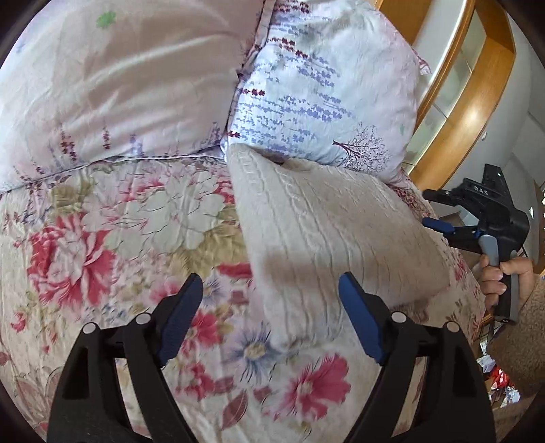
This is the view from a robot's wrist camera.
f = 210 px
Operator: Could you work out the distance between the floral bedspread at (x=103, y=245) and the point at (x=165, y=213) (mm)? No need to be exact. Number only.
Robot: 74
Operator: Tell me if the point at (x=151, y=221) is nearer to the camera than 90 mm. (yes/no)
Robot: no
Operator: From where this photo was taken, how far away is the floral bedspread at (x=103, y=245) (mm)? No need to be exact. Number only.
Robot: 148
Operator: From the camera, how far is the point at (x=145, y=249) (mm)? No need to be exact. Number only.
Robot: 162
